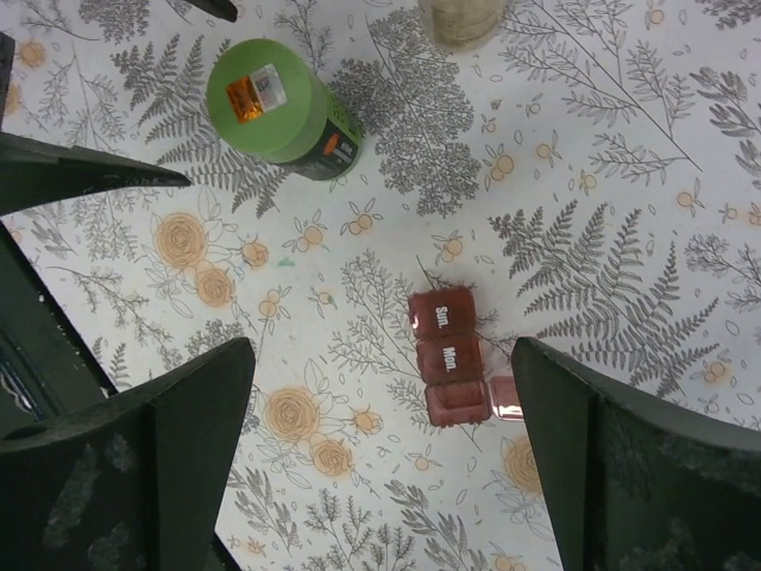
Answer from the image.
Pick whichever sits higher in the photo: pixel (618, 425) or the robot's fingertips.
the robot's fingertips

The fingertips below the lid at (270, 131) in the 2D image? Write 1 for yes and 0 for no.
1

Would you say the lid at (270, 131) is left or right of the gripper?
left

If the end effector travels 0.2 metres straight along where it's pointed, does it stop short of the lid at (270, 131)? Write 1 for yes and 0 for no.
0

